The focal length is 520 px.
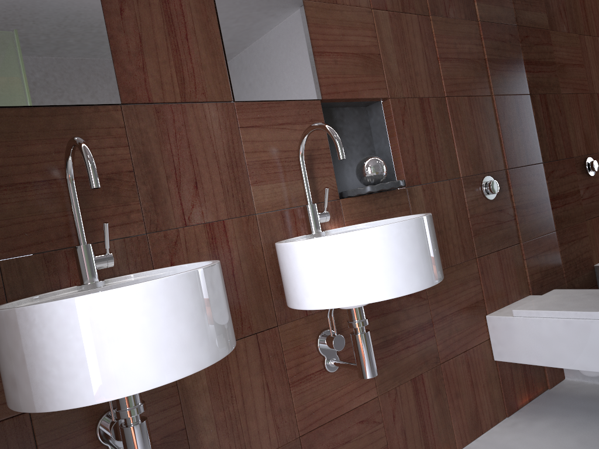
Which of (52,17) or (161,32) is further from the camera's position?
(161,32)

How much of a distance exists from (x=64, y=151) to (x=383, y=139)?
43.3 inches

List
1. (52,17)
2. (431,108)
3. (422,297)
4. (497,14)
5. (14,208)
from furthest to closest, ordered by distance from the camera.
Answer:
(497,14) → (431,108) → (422,297) → (52,17) → (14,208)

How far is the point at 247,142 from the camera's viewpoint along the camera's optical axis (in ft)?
4.76

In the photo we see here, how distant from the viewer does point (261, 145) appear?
1.48 metres

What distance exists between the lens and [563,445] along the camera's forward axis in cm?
174

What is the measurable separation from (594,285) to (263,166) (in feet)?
5.47

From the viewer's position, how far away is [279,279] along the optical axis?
1465 mm

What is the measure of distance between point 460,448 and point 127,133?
1532 mm

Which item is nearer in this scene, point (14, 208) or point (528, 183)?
point (14, 208)

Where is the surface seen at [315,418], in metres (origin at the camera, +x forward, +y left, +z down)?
(1.49, -0.04, 0.56)

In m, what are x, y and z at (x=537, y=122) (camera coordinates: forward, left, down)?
(2.36, -1.08, -0.46)

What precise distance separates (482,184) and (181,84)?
1.28 metres

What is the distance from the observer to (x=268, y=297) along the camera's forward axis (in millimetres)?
1437

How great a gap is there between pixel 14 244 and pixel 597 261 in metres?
2.22

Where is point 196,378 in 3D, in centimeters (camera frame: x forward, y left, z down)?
(129, 26, 38)

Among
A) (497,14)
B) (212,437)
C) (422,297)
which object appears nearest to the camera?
(212,437)

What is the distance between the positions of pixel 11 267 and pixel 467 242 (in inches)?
60.8

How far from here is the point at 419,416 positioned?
1.74 meters

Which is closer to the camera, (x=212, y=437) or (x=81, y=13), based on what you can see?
(x=81, y=13)

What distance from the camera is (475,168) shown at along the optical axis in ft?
6.78

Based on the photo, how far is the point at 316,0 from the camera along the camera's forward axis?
1663 millimetres

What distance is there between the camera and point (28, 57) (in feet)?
3.72
